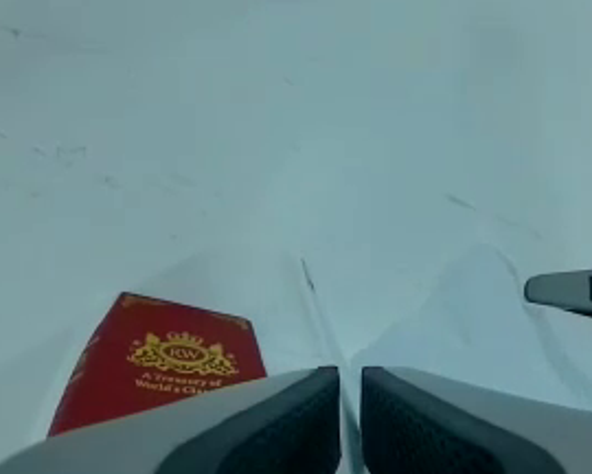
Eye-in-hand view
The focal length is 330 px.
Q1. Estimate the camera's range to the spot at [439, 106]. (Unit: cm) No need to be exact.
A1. 47 centimeters

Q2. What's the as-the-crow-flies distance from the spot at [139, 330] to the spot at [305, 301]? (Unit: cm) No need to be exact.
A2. 23 centimeters

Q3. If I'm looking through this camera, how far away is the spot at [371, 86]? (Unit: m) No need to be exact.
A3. 0.43 meters

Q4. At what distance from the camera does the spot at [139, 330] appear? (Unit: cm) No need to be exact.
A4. 34 centimeters

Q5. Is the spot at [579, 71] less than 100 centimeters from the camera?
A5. yes

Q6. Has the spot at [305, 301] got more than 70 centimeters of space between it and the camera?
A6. no

